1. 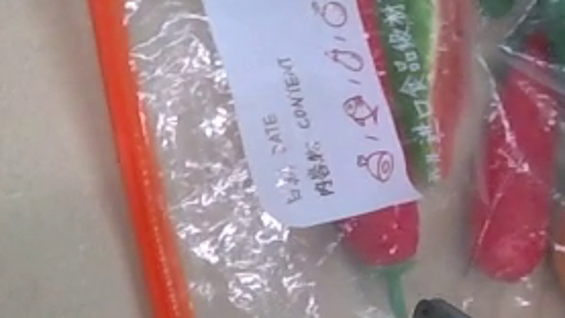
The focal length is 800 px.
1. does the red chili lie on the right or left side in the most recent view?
Right
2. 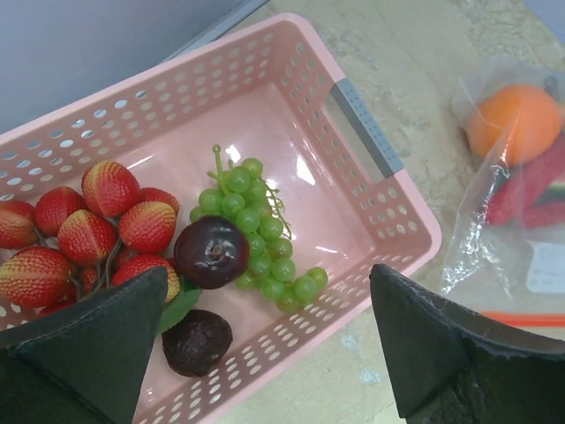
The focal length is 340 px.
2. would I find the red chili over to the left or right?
Right
